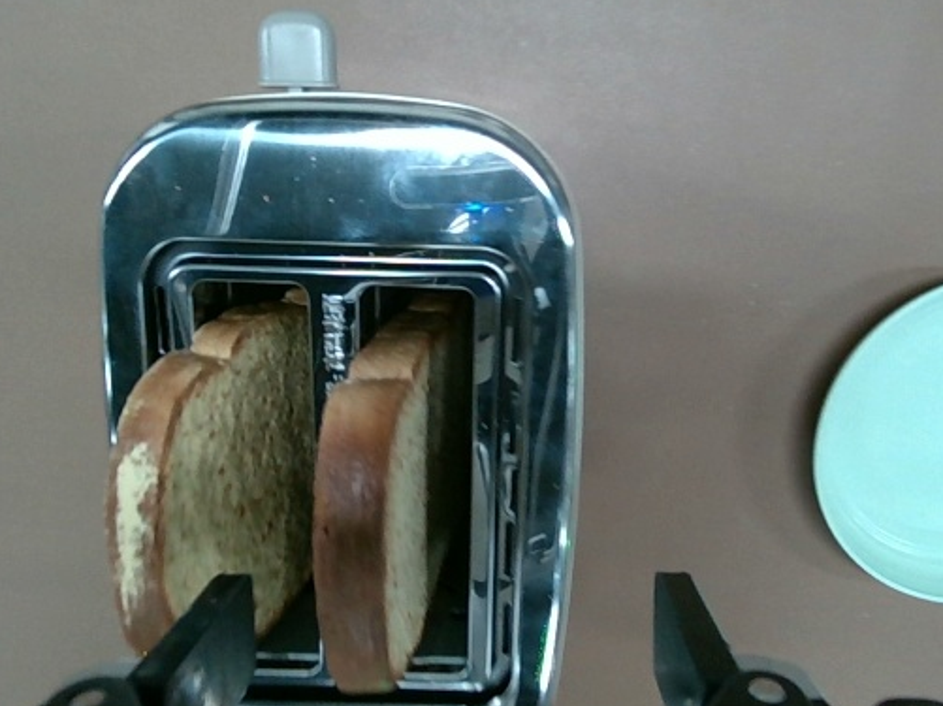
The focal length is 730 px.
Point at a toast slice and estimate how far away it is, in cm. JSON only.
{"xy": [392, 464], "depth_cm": 19.9}
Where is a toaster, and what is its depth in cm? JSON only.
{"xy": [354, 200], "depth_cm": 21.5}
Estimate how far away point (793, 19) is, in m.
0.38
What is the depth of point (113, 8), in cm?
37.6
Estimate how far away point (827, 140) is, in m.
0.39
